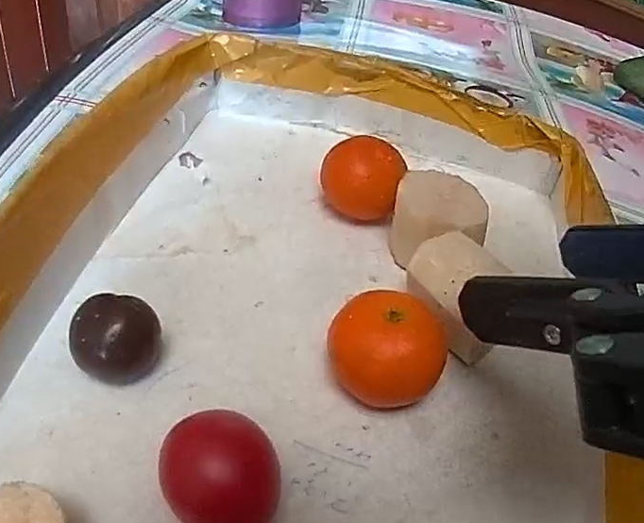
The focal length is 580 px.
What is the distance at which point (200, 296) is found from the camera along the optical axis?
19.5 centimetres

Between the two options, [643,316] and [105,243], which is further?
[105,243]

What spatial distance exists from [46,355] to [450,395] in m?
0.13

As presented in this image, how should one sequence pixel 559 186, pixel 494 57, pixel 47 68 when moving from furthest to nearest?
pixel 47 68
pixel 494 57
pixel 559 186

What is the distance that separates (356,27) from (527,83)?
142 millimetres

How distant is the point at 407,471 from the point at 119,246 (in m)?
0.13

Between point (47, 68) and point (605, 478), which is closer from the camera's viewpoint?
point (605, 478)

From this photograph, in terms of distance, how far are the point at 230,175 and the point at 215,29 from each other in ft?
0.76

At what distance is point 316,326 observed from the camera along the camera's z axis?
0.19 meters

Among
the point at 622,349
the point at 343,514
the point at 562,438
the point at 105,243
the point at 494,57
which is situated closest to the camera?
the point at 622,349

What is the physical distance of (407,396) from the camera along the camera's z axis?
6.28 inches

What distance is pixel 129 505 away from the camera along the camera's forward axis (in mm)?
134

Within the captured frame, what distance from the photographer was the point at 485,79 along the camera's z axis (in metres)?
0.40

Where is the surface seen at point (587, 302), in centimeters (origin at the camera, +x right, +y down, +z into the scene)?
(5.5, 0.6, 11.3)

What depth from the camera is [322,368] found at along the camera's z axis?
17.9 cm

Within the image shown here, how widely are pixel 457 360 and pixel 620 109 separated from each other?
357mm

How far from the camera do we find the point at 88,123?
190 millimetres

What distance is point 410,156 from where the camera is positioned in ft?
0.92

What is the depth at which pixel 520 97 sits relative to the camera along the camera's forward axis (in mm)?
389

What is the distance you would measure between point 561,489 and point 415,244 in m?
0.10

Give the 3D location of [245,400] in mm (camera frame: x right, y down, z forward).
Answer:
(-22, 41, 166)

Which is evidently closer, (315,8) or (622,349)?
(622,349)

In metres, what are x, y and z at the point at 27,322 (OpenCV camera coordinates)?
(-0.092, 0.015, 0.166)
